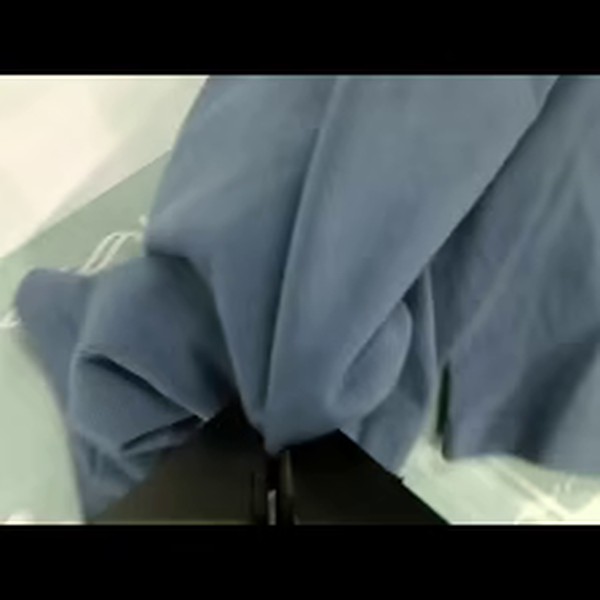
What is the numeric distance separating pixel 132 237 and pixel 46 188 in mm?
35

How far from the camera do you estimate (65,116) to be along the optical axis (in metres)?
0.232

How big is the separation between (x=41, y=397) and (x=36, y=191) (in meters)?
0.078

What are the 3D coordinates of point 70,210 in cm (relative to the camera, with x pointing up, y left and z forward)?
(3.7, 7.7, 23.8)

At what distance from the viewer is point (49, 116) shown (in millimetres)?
230

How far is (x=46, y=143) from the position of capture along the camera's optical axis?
0.760ft

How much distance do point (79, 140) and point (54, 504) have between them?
5.62 inches

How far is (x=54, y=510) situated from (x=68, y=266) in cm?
9.8

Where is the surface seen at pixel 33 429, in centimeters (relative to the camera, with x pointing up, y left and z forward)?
(-4.6, 9.5, 24.9)

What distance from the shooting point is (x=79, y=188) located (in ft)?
0.778

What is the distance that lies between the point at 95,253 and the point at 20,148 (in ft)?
0.147

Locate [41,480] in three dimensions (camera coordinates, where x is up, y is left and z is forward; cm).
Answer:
(-6.7, 9.4, 25.4)

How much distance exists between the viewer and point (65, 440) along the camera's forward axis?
0.827ft

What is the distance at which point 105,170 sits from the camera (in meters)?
0.239

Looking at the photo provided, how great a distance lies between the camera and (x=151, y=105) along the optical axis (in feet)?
0.786

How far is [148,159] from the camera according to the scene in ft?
0.796

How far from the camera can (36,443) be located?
250mm
